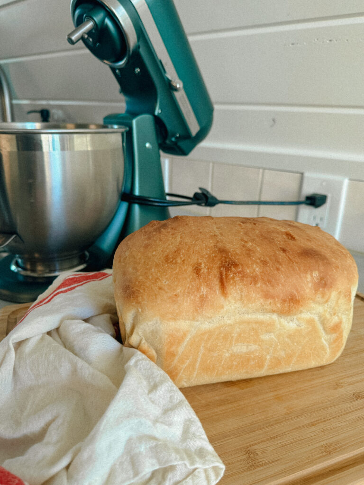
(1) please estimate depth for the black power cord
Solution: approximately 88.1 centimetres
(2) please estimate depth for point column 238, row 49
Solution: approximately 93.0 centimetres
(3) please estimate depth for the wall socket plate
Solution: approximately 91.8 centimetres
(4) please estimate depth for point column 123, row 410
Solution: approximately 53.7 centimetres
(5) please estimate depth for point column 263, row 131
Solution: approximately 97.2 centimetres
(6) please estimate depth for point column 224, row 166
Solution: approximately 105.3 centimetres
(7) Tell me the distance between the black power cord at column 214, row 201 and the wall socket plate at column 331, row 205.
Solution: approximately 19.8 centimetres
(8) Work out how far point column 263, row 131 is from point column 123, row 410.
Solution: approximately 59.5 centimetres
